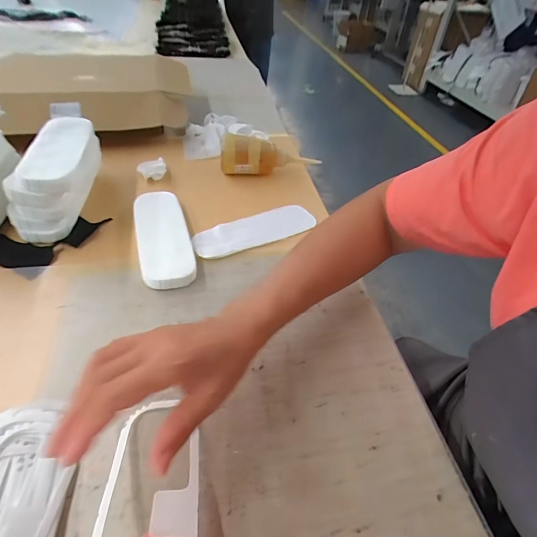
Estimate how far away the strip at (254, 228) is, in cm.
51.9
